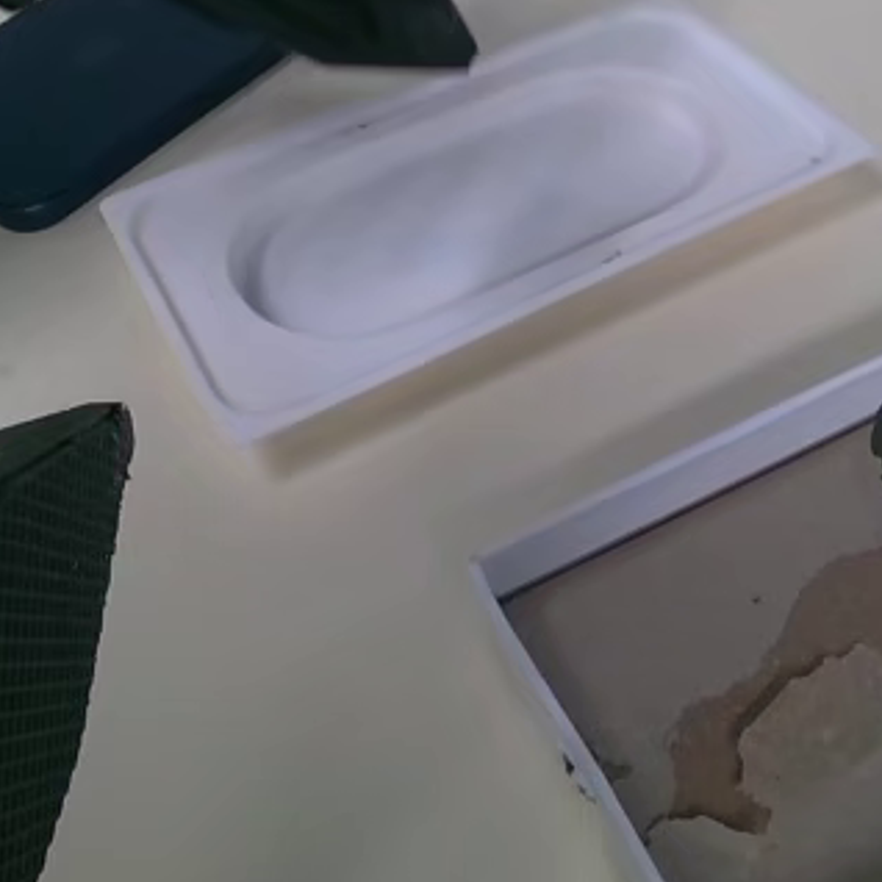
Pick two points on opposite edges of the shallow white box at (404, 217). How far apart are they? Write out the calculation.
Physical span ≈ 16.0 cm
Edge pixels: (167, 327), (749, 58)
Span in pixels = √((749 - 167)² + (327 - 58)²) = 641 px
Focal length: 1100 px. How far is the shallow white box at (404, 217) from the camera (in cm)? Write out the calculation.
Distance = focal length × physical span / span in pixels = 1100 × 16.0 / 641 = 27.5 cm
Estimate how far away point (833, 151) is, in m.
0.25
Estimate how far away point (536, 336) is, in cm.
23.4
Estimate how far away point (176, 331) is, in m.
0.25
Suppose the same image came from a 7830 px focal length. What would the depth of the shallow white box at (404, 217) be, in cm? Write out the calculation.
Distance = focal length × physical span / span in pixels = 7830 × 16.0 / 641 = 195.4 cm
